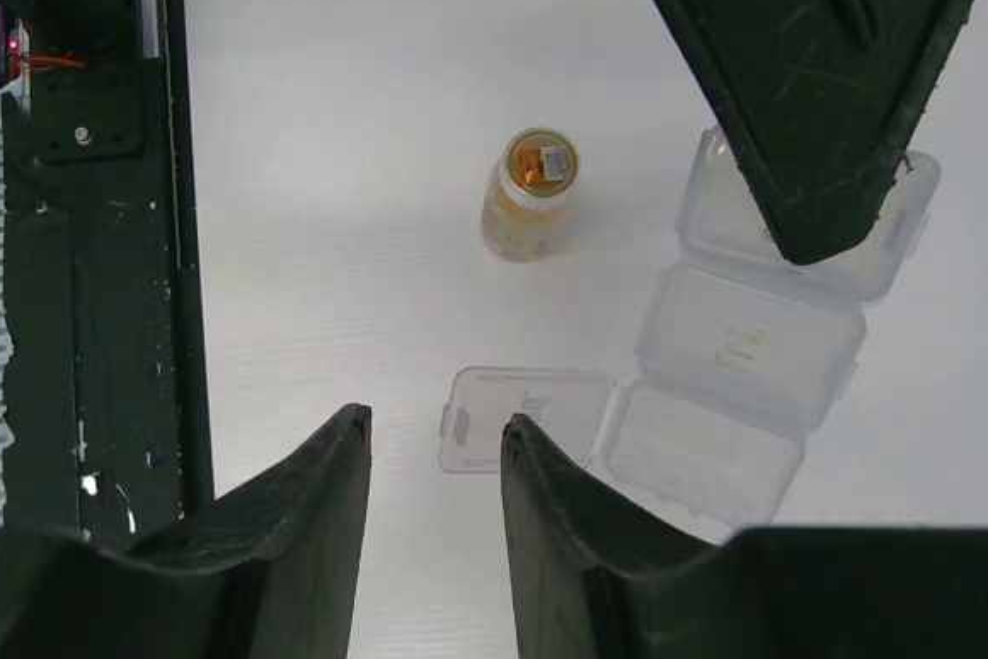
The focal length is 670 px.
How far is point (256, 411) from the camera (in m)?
0.404
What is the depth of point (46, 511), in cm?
38.9
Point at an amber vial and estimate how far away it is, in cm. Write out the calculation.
Pixel: (532, 184)
Endpoints: (490, 185), (573, 204)
Span in pixels = √((573 - 490)² + (204 - 185)²) = 85 px
Physical span ≈ 4.4 cm
Depth = focal length × physical span / span in pixels = 670 × 4.4 / 85 = 34.7 cm
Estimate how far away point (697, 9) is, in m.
0.109
